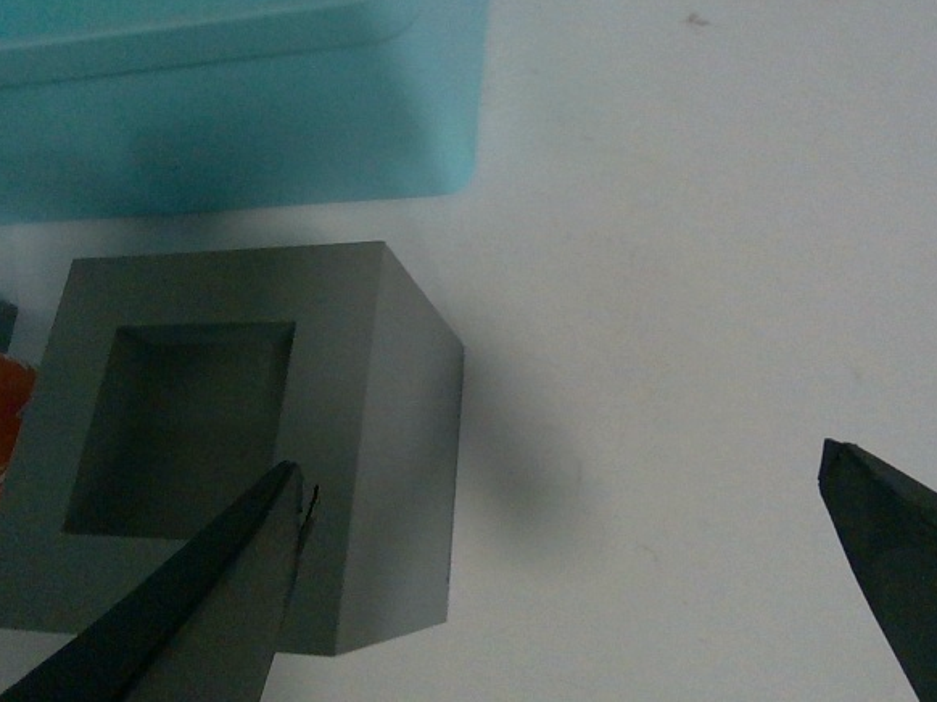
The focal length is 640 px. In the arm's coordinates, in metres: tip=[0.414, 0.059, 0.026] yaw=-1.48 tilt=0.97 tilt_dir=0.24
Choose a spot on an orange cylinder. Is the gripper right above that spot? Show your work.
Orange cylinder: pixel (2, 384)
Where the gripper would land: (582, 542)
Error right in the image ≈ -0.154 m
Error up in the image ≈ 0.036 m
Image right, in the arm's axes = (cos(yaw), sin(yaw)) = (cos(-1.48), sin(-1.48)) = (0.091, -0.996)
Image up, in the arm's axes = (-sin(yaw), cos(yaw)) = (0.996, 0.091)
Move = error right × image right + error up × image up = -0.154 × (0.091, -0.996) + 0.036 × (0.996, 0.091) = (0.022, 0.157) m
Target = tip + move = (0.414, 0.059) + (0.022, 0.157) = (0.436, 0.216) m
Length of the move = √(0.022² + 0.157²) = 0.159 m
Lined up (within 0.02 m)? 0.159 ≥ 0.02, so no
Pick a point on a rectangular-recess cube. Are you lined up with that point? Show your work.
Rectangular-recess cube: pixel (198, 371)
Where the gripper would land: (582, 542)
Error right in the image ≈ -0.090 m
Error up in the image ≈ 0.035 m
Image right, in the arm's axes = (cos(yaw), sin(yaw)) = (cos(-1.48), sin(-1.48)) = (0.091, -0.996)
Image up, in the arm's axes = (-sin(yaw), cos(yaw)) = (0.996, 0.091)
Move = error right × image right + error up × image up = -0.090 × (0.091, -0.996) + 0.035 × (0.996, 0.091) = (0.027, 0.093) m
Target = tip + move = (0.414, 0.059) + (0.027, 0.093) = (0.441, 0.152) m
Length of the move = √(0.027² + 0.093²) = 0.097 m
Lined up (within 0.02 m)? 0.097 ≥ 0.02, so no
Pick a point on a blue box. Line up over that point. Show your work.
Blue box: pixel (158, 70)
Where the gripper would land: (582, 542)
Error right in the image ≈ -0.103 m
Error up in the image ≈ 0.115 m
Image right, in the arm's axes = (cos(yaw), sin(yaw)) = (cos(-1.48), sin(-1.48)) = (0.091, -0.996)
Image up, in the arm's axes = (-sin(yaw), cos(yaw)) = (0.996, 0.091)
Move = error right × image right + error up × image up = -0.103 × (0.091, -0.996) + 0.115 × (0.996, 0.091) = (0.105, 0.113) m
Target = tip + move = (0.414, 0.059) + (0.105, 0.113) = (0.519, 0.172) m
Length of the move = √(0.105² + 0.113²) = 0.154 m
Lined up to begin with (within 0.02 m)? 0.154 ≥ 0.02, so no
